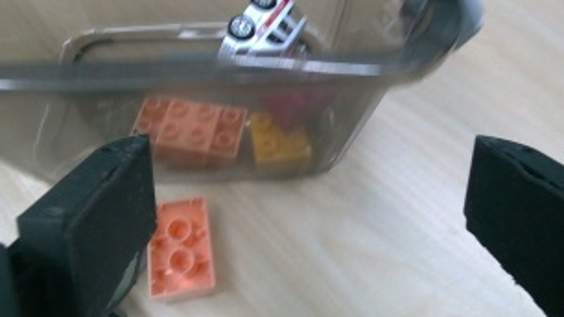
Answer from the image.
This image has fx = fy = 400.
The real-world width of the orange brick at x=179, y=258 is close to 33 mm.
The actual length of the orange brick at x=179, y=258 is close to 49 mm.
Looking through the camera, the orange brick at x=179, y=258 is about 204 mm away.
